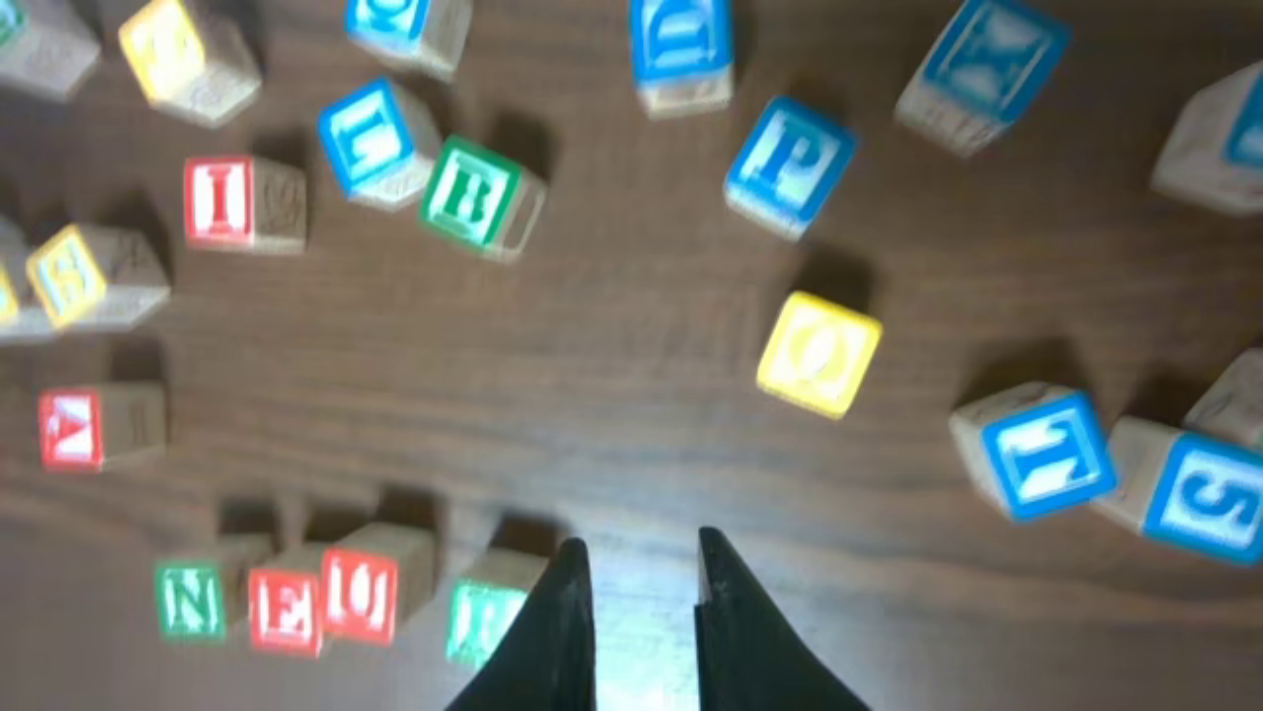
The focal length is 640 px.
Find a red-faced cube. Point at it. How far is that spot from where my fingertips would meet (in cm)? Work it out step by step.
Where the fingertips would meet: at (623, 587), depth ~ 9.5 cm
Red-faced cube: at (243, 190), depth ~ 23.4 cm
Ahead = object depth - fingertip depth = 23.4 - 9.5 = 13.9 cm
Right of the fingertips ~ -14.0 cm
Down from the fingertips ~ -9.4 cm
Distance = sqrt(ahead**2 + right**2 + down**2) = sqrt(13.9**2 + (-14.0)**2 + (-9.4)**2) = 21.9 cm
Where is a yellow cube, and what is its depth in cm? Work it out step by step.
Position in the image: (817, 356)
Edges: (798, 403), (838, 306)
Size in pixels = sqrt((838 - 798)**2 + (403 - 306)**2) = 105 px
True size ~ 3.2 cm
Distance = focal length * true size / size in pixels = 640 * 3.2 / 105 = 19.5 cm
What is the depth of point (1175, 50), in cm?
20.2
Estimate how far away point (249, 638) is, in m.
0.280
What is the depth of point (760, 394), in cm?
23.2
